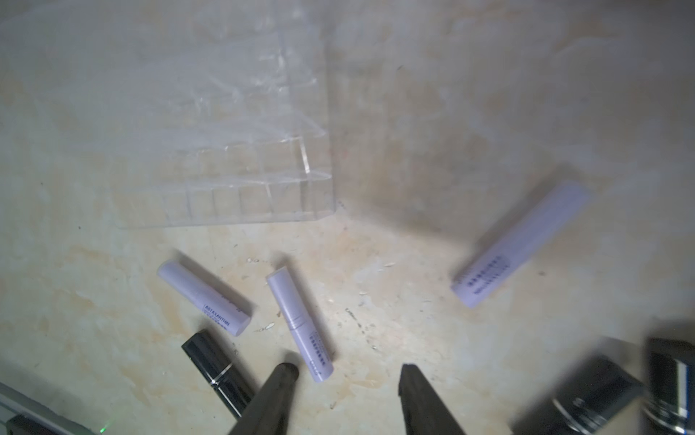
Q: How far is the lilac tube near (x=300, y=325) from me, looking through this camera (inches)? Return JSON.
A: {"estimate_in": 6.9}
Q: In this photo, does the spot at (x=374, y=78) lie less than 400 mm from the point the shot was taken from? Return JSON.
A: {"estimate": true}
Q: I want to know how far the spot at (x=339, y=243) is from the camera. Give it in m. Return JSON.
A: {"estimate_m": 0.167}
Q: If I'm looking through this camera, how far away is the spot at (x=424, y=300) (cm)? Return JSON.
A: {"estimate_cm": 16.0}
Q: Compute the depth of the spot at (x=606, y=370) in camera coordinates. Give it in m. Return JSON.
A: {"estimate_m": 0.135}
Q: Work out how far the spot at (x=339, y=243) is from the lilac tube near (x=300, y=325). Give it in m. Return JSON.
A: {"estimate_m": 0.062}
